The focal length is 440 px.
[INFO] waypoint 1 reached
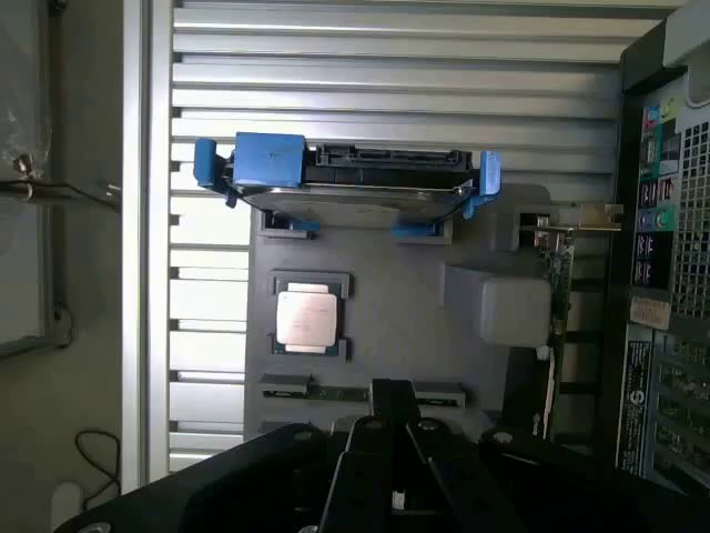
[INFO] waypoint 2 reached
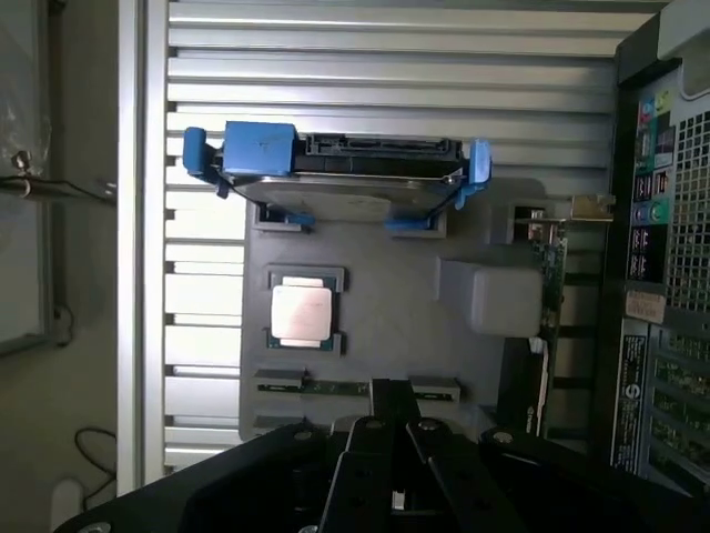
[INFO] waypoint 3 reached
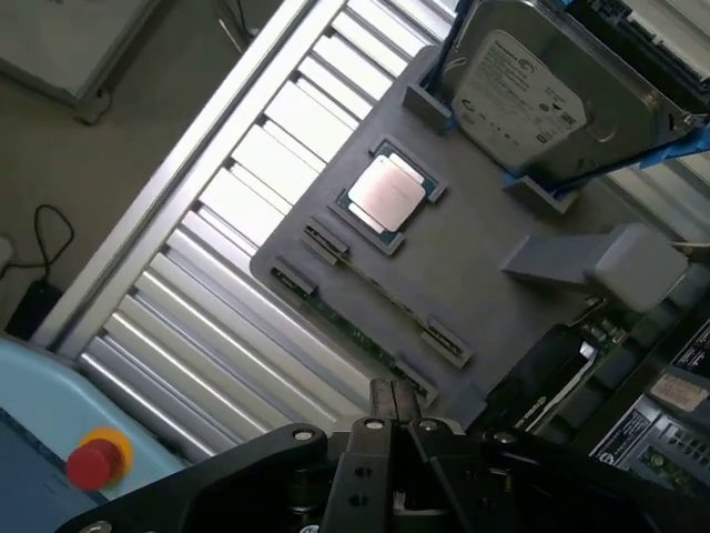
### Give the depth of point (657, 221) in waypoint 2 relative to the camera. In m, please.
0.274

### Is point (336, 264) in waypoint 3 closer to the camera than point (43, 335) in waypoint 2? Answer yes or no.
Yes

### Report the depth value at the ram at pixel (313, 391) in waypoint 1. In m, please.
0.324

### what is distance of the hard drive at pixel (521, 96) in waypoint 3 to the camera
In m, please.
0.215

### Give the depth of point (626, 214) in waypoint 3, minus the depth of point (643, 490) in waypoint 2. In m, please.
0.230

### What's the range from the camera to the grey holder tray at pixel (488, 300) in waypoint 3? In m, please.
0.312

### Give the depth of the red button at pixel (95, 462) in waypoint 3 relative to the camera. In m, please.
0.271

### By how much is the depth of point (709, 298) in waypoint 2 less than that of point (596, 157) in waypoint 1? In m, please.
0.089

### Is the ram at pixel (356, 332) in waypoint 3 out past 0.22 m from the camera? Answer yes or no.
Yes

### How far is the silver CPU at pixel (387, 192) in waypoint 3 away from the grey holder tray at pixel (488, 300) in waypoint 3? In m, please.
0.106

